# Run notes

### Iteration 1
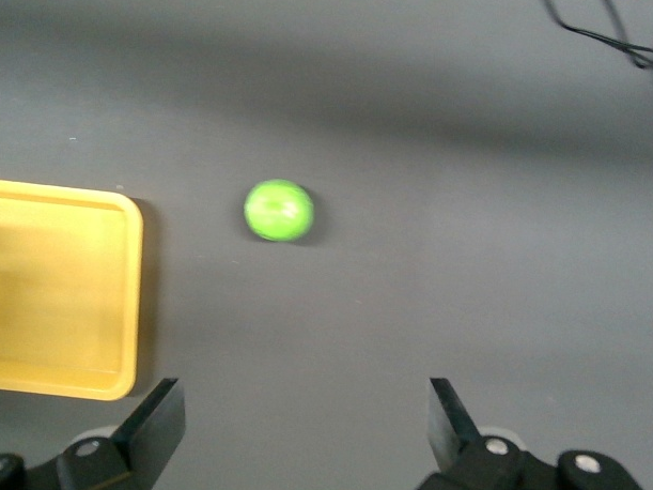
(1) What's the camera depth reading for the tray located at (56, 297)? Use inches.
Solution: Around 21.0 inches.
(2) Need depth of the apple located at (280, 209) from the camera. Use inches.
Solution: 17.7 inches.
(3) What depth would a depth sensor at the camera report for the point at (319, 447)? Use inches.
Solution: It's roughly 22.1 inches from the lens.

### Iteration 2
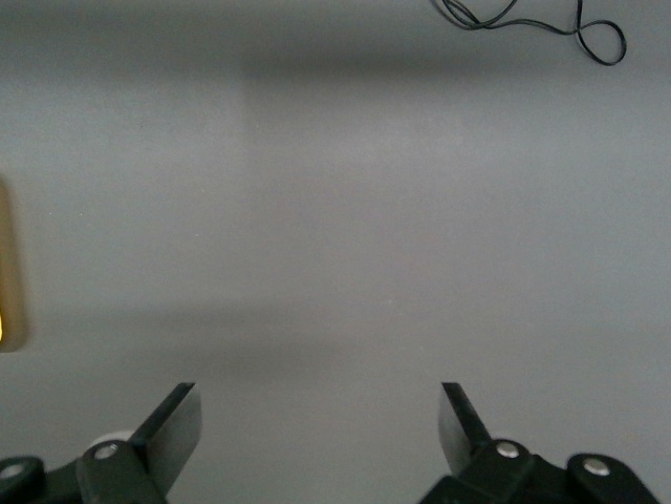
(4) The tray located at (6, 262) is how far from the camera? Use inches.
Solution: Approximately 22.7 inches.
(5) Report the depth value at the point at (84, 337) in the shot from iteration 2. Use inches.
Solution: Looks like 23.4 inches.
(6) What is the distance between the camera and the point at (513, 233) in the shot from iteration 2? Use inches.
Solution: The camera is 23.1 inches from the point at (513, 233) in the shot from iteration 2.
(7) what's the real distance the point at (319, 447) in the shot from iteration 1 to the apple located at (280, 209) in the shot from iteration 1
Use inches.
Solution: 13.3 inches
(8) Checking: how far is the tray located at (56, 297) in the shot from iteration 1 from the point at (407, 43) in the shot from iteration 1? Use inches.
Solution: It's about 21.6 inches.
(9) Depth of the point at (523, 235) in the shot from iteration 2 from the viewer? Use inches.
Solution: Roughly 23.1 inches from the viewpoint.
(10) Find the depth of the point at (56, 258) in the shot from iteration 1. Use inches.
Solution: 20.8 inches from the camera.
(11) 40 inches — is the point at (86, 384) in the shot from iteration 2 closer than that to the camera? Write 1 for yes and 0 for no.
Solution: 1
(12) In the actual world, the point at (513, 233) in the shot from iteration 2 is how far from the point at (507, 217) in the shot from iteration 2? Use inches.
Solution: That's roughly 1.0 inches.
